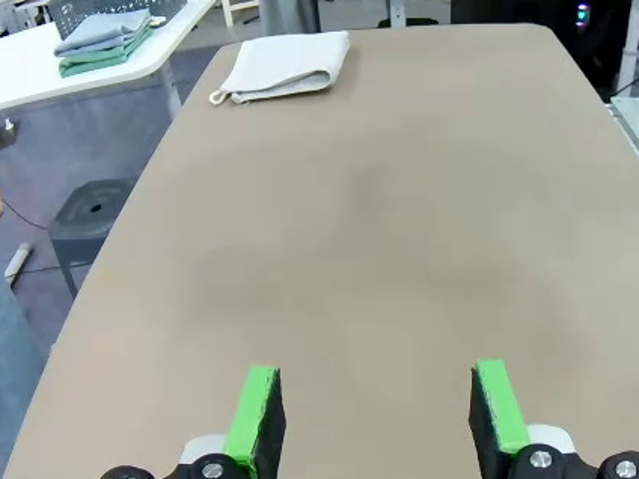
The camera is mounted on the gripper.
Distance (the towel @ <285, 64>, the point at <100, 101>) (meters) ... 2.76
Distance (the point at <39, 240>, the point at <234, 163>) (meters) ... 1.90
Distance (the point at <201, 62>, the point at <26, 292>) (meters) ... 1.96
Distance (the point at <149, 23>, the point at <50, 274>) (meters) ... 1.29
